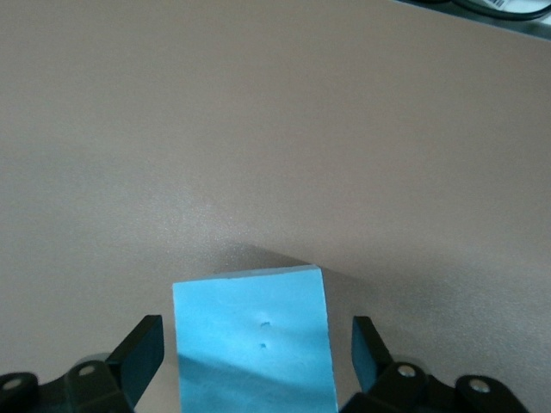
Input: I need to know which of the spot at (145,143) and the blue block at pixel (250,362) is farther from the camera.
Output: the spot at (145,143)
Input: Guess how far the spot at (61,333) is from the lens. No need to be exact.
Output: around 20 centimeters
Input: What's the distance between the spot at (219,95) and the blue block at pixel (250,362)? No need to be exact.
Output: around 16 centimeters
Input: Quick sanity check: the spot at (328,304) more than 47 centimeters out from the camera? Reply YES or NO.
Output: NO
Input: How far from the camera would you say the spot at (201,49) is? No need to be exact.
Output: around 22 centimeters
